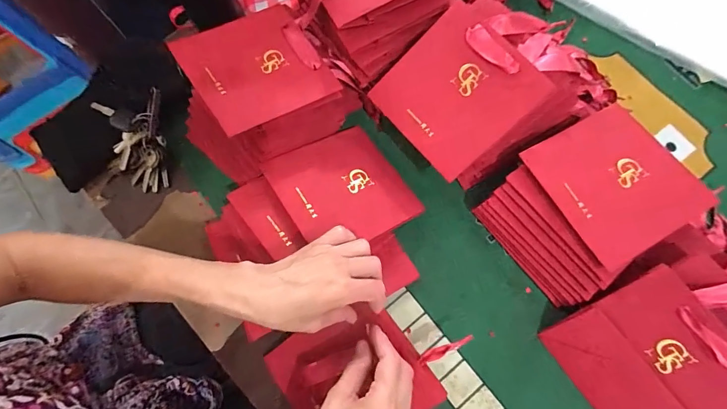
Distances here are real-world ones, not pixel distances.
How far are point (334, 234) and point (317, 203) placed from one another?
65 millimetres

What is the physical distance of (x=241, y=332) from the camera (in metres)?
0.42

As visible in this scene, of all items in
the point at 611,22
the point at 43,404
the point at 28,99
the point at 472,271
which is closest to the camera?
the point at 43,404

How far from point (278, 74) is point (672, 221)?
433 mm

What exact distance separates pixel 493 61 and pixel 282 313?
0.32 metres

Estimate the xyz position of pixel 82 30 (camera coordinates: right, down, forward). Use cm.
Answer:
(-38.2, -23.7, 50.5)

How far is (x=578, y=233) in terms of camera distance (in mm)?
368

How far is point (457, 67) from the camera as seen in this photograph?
1.300 feet

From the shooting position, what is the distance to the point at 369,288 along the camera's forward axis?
13.46 inches

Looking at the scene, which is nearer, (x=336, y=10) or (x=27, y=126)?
(x=336, y=10)

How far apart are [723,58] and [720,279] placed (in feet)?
1.50

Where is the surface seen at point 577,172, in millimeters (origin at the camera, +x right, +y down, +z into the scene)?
(221, -32, 384)

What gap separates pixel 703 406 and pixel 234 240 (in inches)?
18.99

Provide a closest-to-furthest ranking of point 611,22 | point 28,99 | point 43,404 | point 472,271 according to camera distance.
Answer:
point 43,404 < point 472,271 < point 611,22 < point 28,99

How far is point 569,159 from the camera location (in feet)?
1.27

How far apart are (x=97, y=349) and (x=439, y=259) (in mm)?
433

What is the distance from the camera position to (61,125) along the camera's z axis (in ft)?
1.57

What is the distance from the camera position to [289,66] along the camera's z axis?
0.42 meters

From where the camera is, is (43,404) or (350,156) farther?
(350,156)

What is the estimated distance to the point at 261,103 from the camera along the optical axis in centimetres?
39.5

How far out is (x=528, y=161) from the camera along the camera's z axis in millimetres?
387

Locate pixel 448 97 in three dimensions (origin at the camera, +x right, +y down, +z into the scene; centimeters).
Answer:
(9.1, -11.5, 40.0)

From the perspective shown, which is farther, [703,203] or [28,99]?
[28,99]
